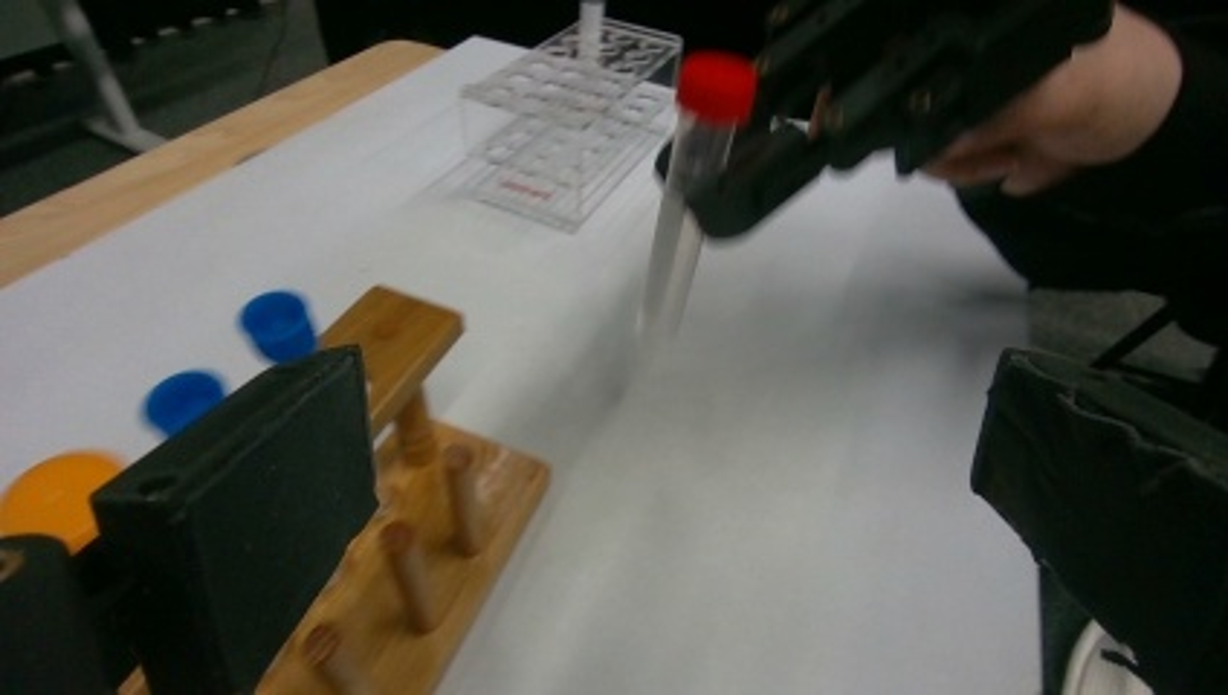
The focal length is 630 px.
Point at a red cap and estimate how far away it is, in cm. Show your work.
Position in the image: (719, 79)
Edges: (679, 88), (754, 88)
Apparent span = 754 - 679 = 75 px
True span ≈ 2.0 cm
Distance = focal length × true span / apparent span = 630 × 2.0 / 75 = 16.8 cm
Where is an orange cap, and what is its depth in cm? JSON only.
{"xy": [44, 502], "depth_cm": 11.0}
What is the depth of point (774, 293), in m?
0.365
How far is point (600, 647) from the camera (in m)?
0.222
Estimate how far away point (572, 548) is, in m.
0.247
